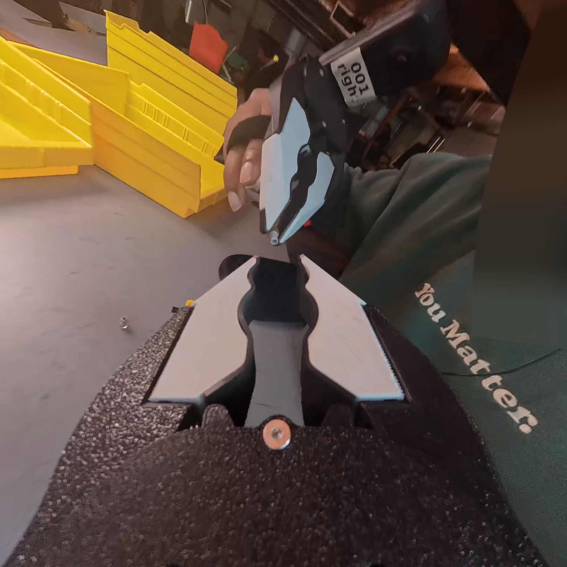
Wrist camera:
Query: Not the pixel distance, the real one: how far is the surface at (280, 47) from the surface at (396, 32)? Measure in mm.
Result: Close to 5933mm.
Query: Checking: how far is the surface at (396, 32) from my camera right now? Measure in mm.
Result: Depth: 156mm.
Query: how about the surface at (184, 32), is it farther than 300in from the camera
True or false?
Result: False
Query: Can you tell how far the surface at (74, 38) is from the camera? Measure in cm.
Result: Around 59.8cm.
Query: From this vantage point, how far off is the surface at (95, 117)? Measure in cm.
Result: The depth is 34.0cm.
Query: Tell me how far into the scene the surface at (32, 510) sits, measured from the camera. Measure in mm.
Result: Roughly 137mm.
